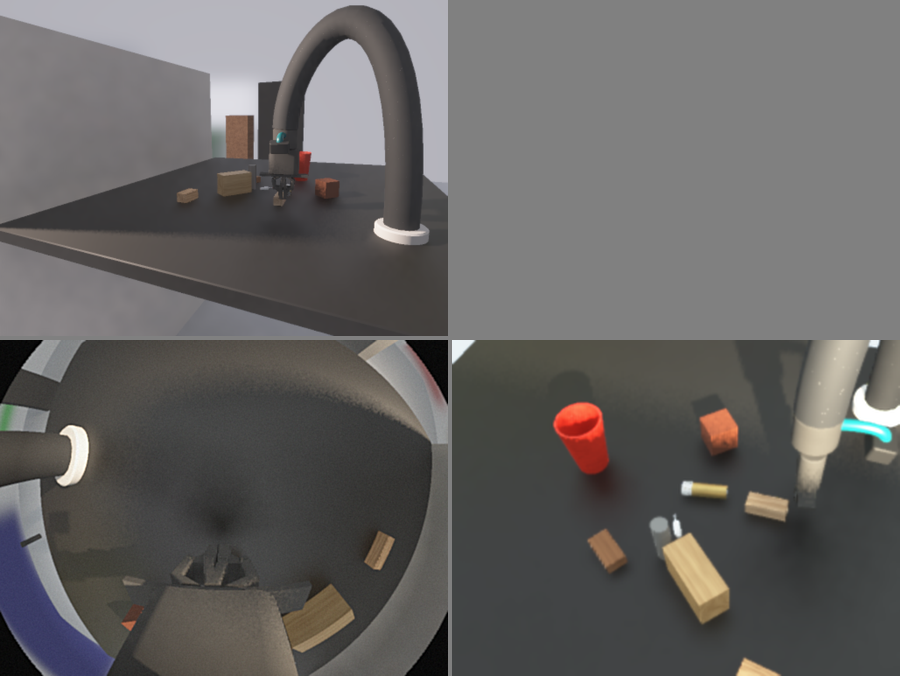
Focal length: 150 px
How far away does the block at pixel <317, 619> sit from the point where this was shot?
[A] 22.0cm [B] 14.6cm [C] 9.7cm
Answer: B
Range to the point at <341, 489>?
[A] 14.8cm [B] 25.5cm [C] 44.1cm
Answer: A
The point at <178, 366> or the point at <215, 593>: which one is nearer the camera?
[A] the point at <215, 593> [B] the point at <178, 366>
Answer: A
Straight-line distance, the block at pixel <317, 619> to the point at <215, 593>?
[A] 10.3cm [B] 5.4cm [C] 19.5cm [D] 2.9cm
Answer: C
